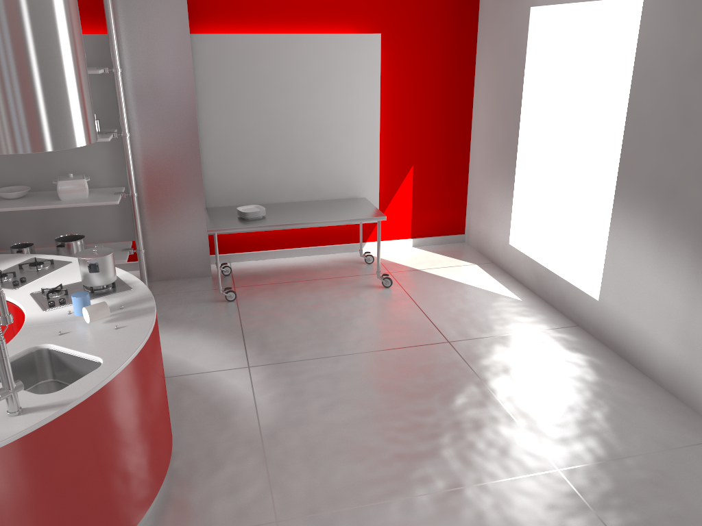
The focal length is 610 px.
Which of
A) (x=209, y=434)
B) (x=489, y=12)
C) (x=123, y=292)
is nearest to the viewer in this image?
(x=123, y=292)

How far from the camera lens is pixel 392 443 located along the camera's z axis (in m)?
3.45

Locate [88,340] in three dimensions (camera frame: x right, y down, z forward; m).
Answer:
(-1.19, 0.35, 2.75)

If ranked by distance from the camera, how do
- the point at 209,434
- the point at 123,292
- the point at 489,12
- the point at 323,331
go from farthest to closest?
the point at 489,12, the point at 323,331, the point at 209,434, the point at 123,292

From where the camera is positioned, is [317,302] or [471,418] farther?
[317,302]

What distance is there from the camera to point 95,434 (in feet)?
7.92

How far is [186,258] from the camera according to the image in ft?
18.9

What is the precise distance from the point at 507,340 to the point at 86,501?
3167mm

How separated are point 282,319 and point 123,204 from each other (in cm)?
189

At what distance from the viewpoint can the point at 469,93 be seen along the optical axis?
6282 mm

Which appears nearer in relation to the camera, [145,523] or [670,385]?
[145,523]

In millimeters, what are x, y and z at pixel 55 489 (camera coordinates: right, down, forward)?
(-1106, 849, 2277)

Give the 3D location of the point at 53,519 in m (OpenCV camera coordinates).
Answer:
(-1.12, 0.97, 2.29)

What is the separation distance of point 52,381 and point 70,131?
1217 millimetres

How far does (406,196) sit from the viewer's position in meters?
6.50

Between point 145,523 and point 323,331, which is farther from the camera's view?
point 323,331

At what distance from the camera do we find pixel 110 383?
8.10 feet

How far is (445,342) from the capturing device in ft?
15.1

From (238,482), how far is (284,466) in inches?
10.1

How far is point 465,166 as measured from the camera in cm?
655

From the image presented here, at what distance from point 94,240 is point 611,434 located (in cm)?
453

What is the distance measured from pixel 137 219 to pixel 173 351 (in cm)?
141

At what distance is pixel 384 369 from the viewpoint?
166 inches
